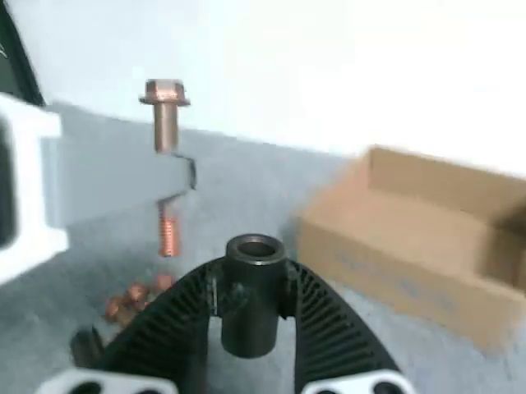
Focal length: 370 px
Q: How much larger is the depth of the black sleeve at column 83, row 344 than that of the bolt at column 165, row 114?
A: 9.0 cm.
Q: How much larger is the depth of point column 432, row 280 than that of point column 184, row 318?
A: 14.1 cm.
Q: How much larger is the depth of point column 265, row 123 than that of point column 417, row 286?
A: 27.8 cm.
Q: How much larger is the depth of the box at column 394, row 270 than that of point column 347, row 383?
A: 17.3 cm.
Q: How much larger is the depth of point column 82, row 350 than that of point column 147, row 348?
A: 15.0 cm.
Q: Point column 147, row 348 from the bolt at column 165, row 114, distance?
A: 9.4 cm.
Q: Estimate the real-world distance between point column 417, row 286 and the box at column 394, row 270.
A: 1.8 cm.
